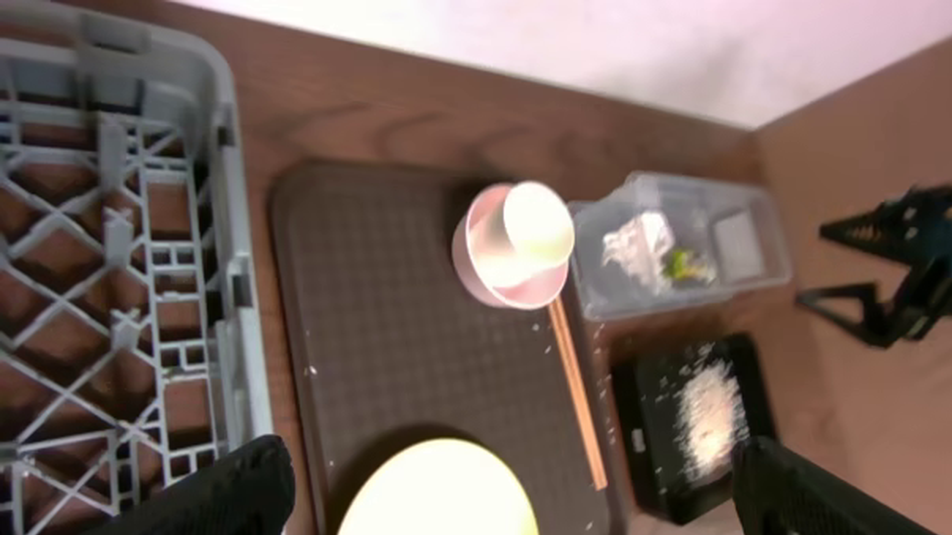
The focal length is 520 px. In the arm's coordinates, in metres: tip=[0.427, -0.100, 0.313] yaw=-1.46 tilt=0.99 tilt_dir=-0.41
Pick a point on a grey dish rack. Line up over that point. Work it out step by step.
Grey dish rack: at (134, 396)
Where the gripper would land: (211, 468)
Gap right in the image ≈ -0.051 m
Gap up in the image ≈ 0.041 m
Image right, in the arm's axes = (cos(yaw), sin(yaw)) = (cos(-1.46), sin(-1.46)) = (0.111, -0.994)
Image up, in the arm's axes = (-sin(yaw), cos(yaw)) = (0.994, 0.111)
Move = gap right × image right + gap up × image up = -0.051 × (0.111, -0.994) + 0.041 × (0.994, 0.111) = (0.035, 0.055) m
Goal = tip + move = (0.427, -0.100) + (0.035, 0.055) = (0.462, -0.045) m
Distance to move = √(0.035² + 0.055²) = 0.065 m
Lined up already (within 0.02 m)? 0.065 ≥ 0.02, so no
